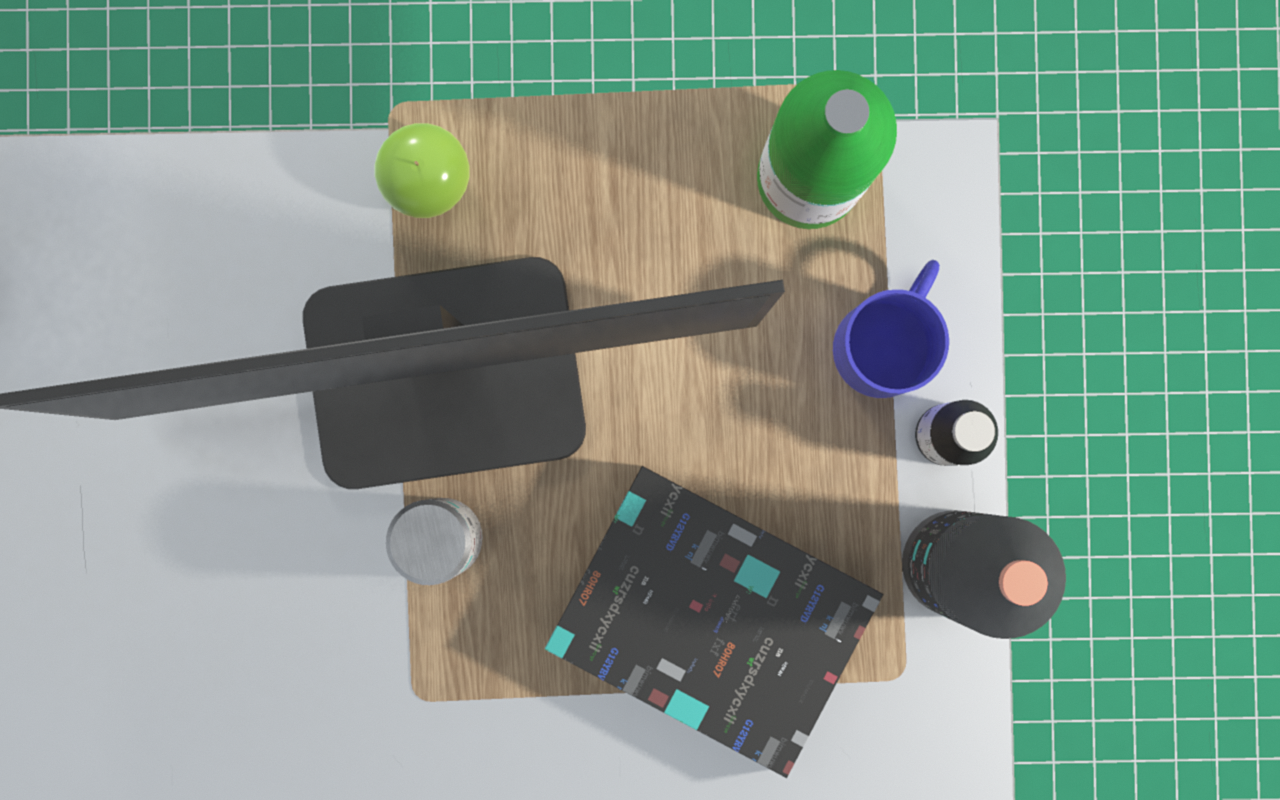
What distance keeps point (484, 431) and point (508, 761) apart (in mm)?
274

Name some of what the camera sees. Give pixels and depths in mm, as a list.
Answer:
- bottle [957,433]: 1561 mm

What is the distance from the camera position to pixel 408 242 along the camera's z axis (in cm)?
171.2

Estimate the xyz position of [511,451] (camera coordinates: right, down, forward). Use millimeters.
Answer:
(-106, 43, 1696)

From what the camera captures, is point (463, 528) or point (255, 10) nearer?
point (463, 528)

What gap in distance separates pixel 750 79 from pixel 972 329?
2.709 ft

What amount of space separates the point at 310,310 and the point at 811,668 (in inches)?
19.87

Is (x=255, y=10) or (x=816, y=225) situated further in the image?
(x=255, y=10)

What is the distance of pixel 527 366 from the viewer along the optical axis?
5.573 ft

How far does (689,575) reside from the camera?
1.643 m

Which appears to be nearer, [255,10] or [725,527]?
[725,527]

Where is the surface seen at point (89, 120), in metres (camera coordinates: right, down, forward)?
(-0.658, -0.334, 2.454)

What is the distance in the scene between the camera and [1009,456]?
2.441 m

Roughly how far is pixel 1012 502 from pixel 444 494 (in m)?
0.952

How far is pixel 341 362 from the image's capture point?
135.8 centimetres

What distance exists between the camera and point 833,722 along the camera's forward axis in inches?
66.92

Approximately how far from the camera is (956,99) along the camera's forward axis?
96.69 inches

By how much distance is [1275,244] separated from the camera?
245.0 cm
